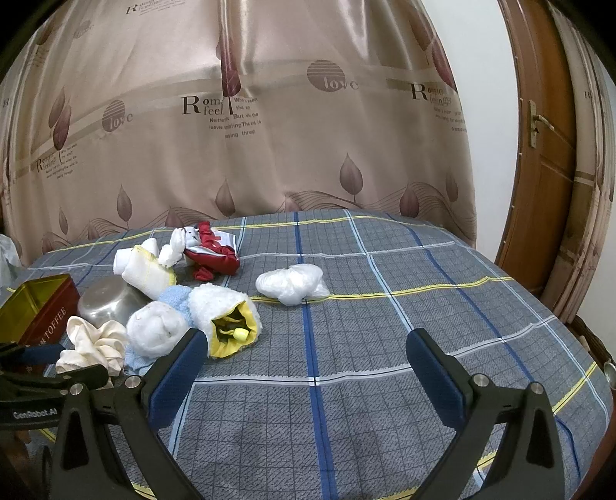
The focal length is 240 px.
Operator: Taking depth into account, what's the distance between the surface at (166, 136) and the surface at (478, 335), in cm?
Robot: It comes to 61.5 cm.
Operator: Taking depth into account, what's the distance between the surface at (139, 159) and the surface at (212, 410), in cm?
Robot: It comes to 52.1 cm.
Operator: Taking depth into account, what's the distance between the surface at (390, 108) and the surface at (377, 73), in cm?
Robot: It comes to 8.5 cm.
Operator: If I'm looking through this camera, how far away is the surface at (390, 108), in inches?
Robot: Roughly 16.0 in.
